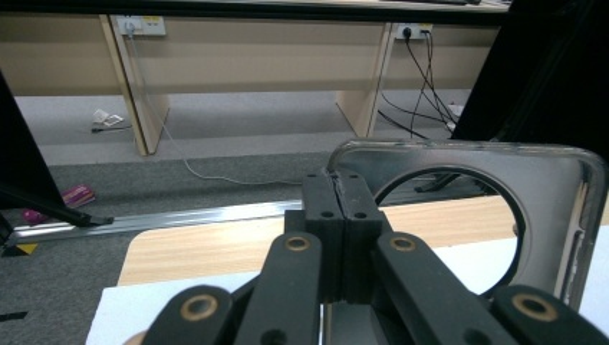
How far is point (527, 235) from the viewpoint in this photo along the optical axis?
0.453ft

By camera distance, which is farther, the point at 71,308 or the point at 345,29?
the point at 345,29

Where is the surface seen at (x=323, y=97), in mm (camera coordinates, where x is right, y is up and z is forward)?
(150, 564, 2318)

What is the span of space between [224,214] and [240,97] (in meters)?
1.203

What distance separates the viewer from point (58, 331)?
0.901m

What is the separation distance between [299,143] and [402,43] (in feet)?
2.420

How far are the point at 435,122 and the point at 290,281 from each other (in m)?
2.234

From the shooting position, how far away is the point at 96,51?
4.199ft

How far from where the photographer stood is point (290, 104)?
2186mm

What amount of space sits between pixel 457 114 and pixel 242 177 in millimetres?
1430

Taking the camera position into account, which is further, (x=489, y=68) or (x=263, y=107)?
(x=263, y=107)

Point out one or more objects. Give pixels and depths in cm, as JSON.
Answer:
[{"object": "phone case", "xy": [552, 194], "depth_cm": 12.8}]

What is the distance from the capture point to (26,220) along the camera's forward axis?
1168 millimetres

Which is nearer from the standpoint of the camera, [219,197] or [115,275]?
[115,275]

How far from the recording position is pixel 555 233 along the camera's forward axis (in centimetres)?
13.3

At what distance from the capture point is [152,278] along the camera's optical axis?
0.354 meters

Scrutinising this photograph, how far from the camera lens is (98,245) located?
3.748 ft

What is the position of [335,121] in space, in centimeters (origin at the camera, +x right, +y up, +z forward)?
(20.6, 33.6, 203.4)
